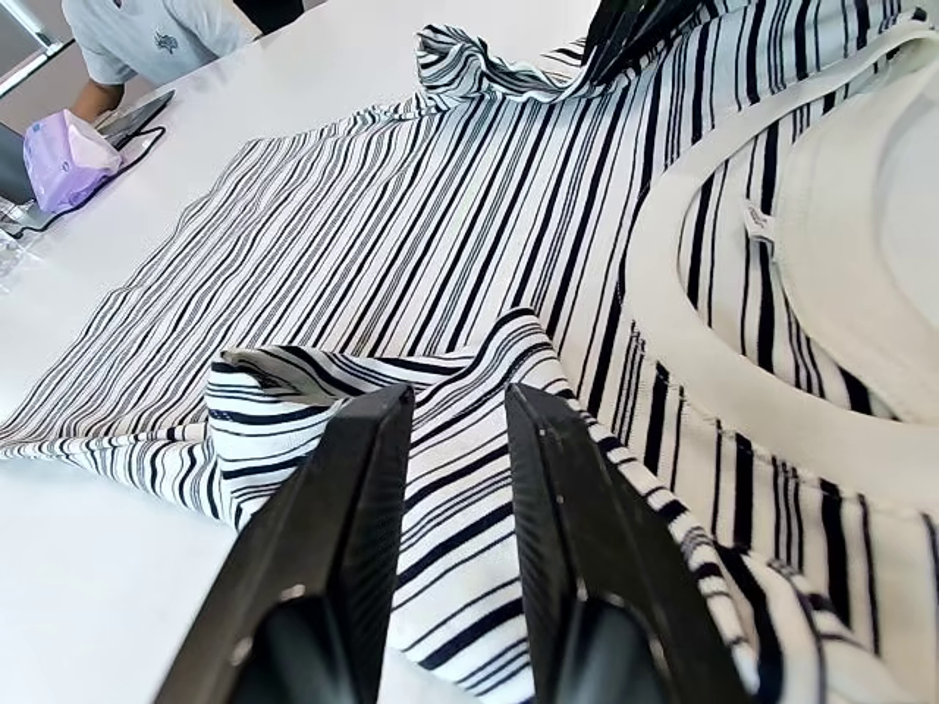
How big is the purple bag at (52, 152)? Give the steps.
Real size ≈ 12.2 cm
Edge pixels: (29, 128), (91, 193)
Size in pixels = √((91 - 29)² + (193 - 128)²) = 90 px
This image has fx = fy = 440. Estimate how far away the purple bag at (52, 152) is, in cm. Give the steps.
Distance = focal length · real size / size in pixels = 440 · 12.2 / 90 = 59.6 cm
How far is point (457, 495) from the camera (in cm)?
12.6
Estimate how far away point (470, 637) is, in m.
0.10
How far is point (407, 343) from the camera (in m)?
0.18
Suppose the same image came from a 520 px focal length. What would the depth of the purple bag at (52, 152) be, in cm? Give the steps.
Distance = focal length · real size / size in pixels = 520 · 12.2 / 90 = 70.5 cm
